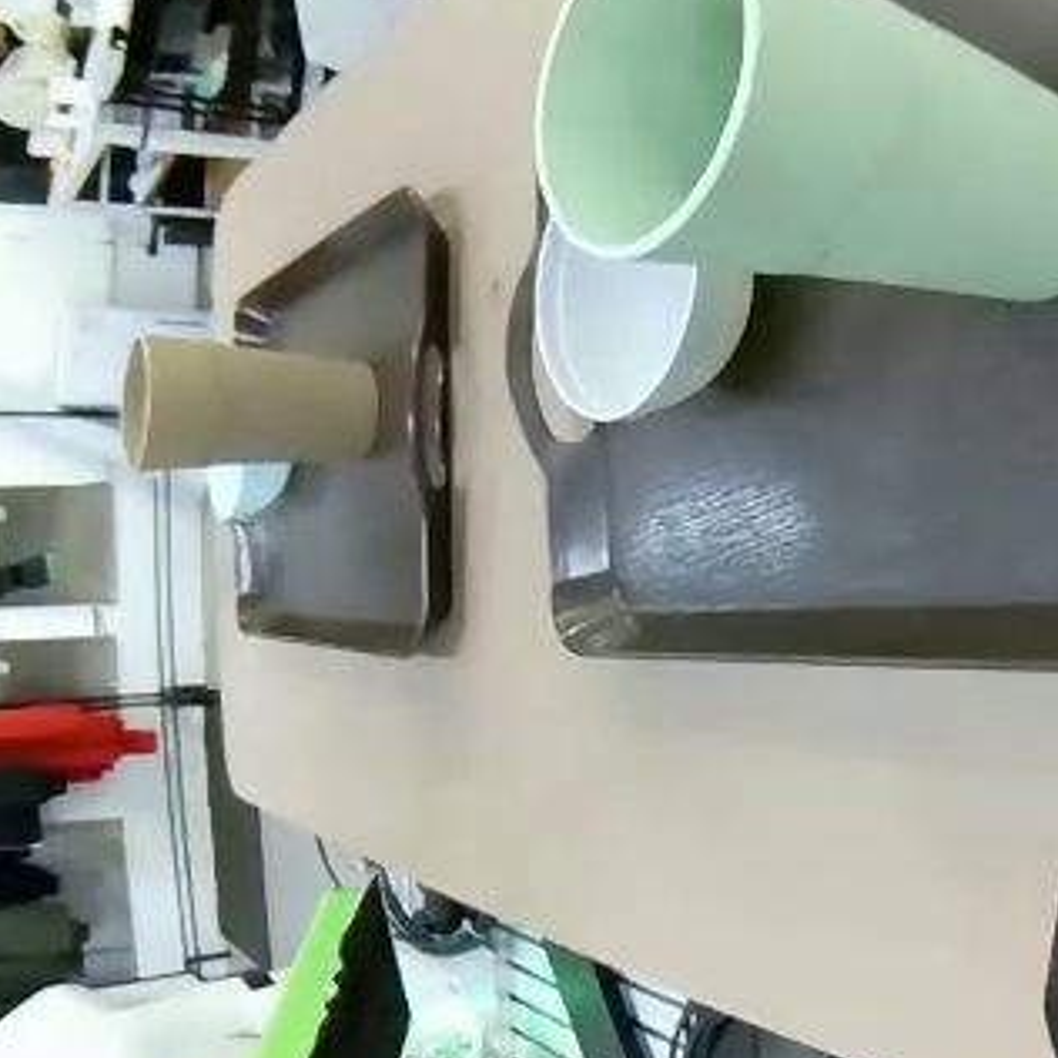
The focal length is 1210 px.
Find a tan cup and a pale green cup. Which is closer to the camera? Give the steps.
Tan cup: pixel (202, 400), depth: about 68.8 cm
Pale green cup: pixel (744, 112), depth: about 23.8 cm
Depths: 23.8 < 68.8
Closer to the camera: pale green cup
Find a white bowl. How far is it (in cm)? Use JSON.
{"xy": [634, 333], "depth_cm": 51.0}
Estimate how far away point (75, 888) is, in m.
3.919
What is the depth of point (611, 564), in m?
0.567
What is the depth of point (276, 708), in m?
0.994
